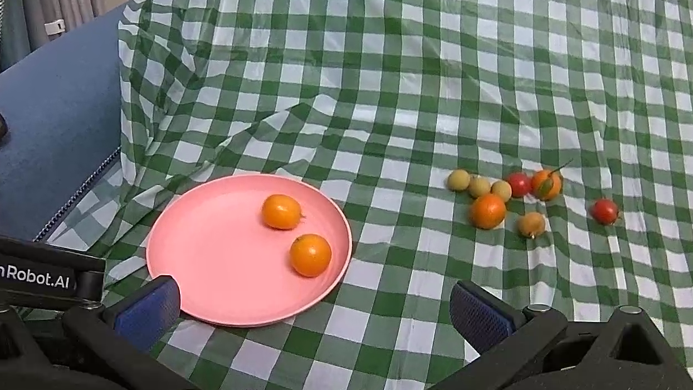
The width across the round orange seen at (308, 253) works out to 3.7 centimetres.
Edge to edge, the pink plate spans 19.7 centimetres.
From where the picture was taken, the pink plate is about 39.4 centimetres away.
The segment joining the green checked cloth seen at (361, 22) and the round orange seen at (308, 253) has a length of 40.3 centimetres.
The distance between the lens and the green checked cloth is 61.3 centimetres.
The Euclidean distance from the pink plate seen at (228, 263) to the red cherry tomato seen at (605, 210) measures 44.2 centimetres.
